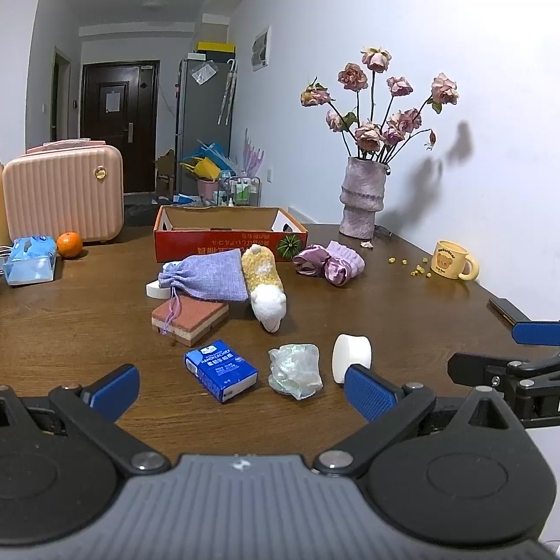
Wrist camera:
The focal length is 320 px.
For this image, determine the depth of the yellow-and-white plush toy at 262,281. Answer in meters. The camera is 0.492 m from the yellow-and-white plush toy at 262,281.
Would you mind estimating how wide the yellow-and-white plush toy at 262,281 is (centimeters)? Something like 5.5 cm.
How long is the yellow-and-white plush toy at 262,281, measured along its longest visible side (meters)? About 0.133 m, I think.
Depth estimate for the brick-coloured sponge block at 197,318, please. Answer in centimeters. Roughly 43.5 cm from the viewpoint.
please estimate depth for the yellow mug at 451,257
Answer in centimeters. Depth: 69.9 cm.
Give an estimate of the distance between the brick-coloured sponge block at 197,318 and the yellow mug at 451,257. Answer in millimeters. It's about 660 mm.
